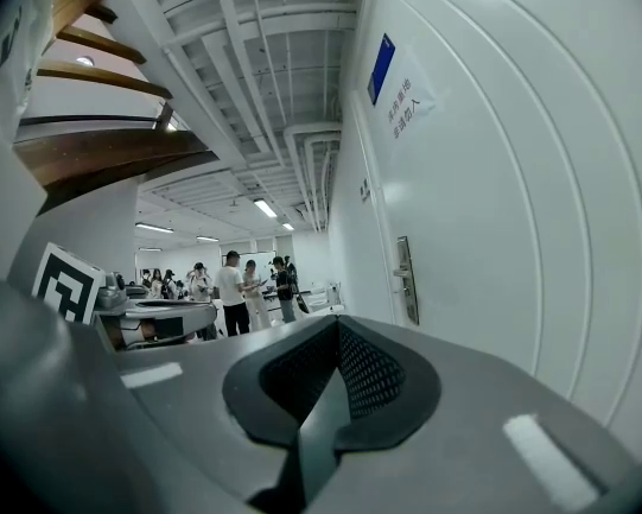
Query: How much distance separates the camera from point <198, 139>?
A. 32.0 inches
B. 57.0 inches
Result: B
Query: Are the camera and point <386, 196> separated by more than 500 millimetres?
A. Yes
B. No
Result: A
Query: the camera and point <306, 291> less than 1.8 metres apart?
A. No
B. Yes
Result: A
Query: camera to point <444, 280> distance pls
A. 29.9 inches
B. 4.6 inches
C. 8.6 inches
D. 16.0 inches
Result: D
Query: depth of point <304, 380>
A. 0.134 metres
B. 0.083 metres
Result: B
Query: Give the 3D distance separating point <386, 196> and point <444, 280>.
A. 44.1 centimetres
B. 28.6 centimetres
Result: A
